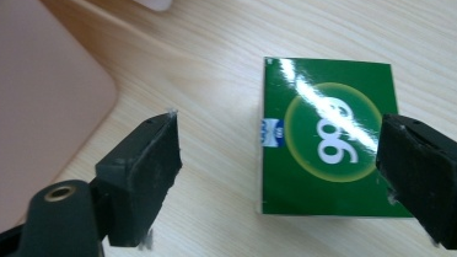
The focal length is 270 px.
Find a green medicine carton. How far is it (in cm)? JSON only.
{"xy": [329, 97], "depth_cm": 14.7}
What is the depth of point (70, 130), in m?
0.188
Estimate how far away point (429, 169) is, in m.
0.069
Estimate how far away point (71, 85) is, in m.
0.170
